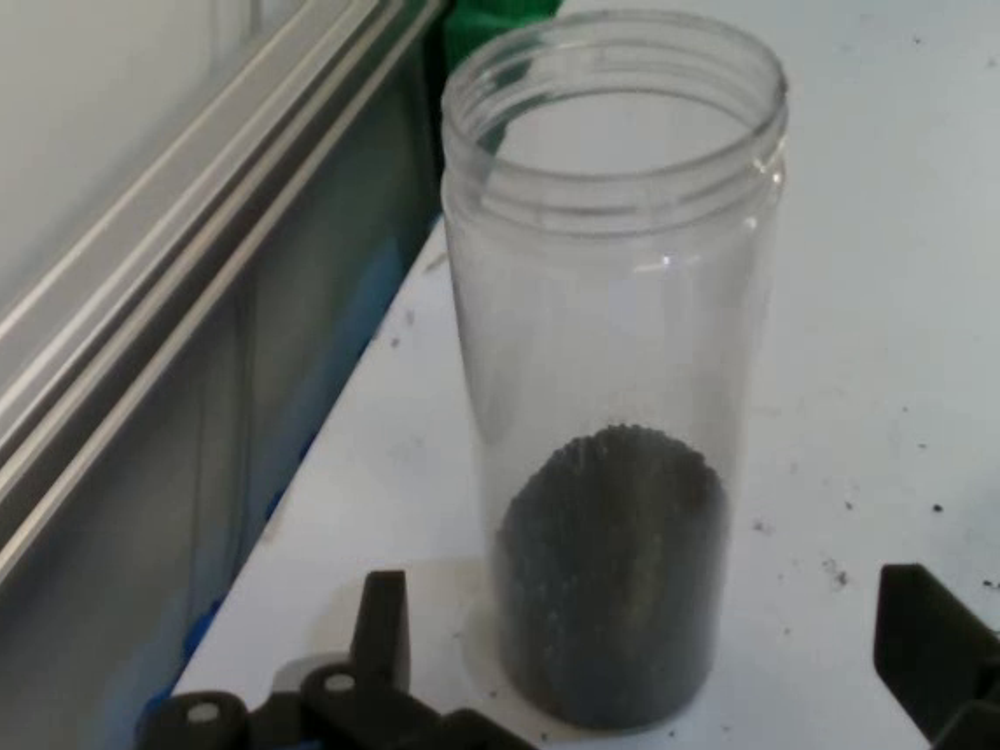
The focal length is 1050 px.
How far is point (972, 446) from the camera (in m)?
0.35
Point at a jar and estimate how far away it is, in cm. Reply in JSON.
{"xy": [612, 187], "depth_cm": 17.2}
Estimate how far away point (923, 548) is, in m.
0.33
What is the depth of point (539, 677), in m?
0.28
